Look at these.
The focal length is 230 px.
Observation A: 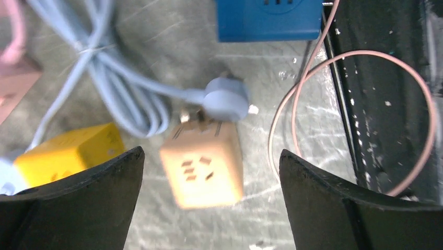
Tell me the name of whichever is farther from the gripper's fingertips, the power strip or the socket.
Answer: the power strip
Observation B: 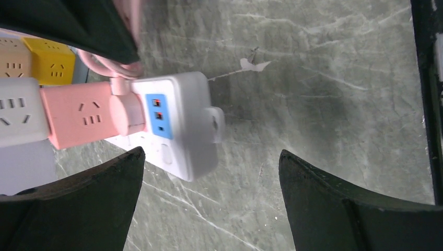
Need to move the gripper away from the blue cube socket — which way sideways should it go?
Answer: right
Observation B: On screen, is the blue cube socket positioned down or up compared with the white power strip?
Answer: up
